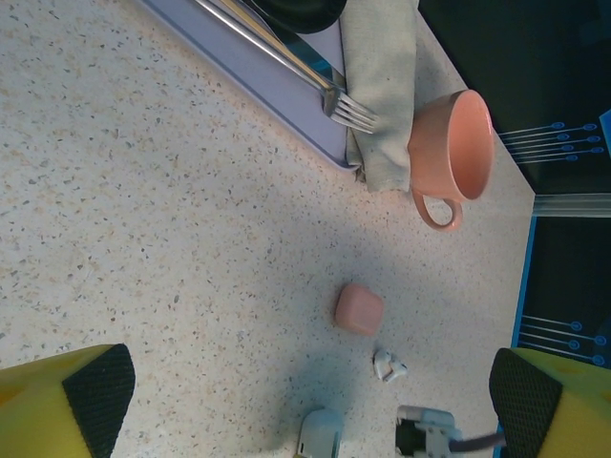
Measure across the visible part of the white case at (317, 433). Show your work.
Actual span ≈ 3.9 cm
Edges: (300, 431), (341, 437)
Span in the image = sqrt((341 - 300)^2 + (437 - 431)^2) = 41 px
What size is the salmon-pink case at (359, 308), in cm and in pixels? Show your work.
Actual span ≈ 4.5 cm
Edges: (352, 331), (366, 287)
Span in the image = sqrt((366 - 352)^2 + (331 - 287)^2) = 46 px
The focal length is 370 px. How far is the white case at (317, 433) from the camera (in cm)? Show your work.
Distance from the camera = focal length * actual span / span in the image = 370 * 3.9 / 41 = 35.2 cm
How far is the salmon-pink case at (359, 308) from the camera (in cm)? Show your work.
Distance from the camera = focal length * actual span / span in the image = 370 * 4.5 / 46 = 36.2 cm
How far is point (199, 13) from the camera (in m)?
0.25
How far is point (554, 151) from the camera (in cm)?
65.9
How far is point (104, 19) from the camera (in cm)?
21.8
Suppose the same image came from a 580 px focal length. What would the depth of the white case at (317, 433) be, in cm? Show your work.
Distance from the camera = focal length * actual span / span in the image = 580 * 3.9 / 41 = 55.2 cm
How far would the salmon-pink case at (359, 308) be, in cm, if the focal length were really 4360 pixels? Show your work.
Distance from the camera = focal length * actual span / span in the image = 4360 * 4.5 / 46 = 426.5 cm
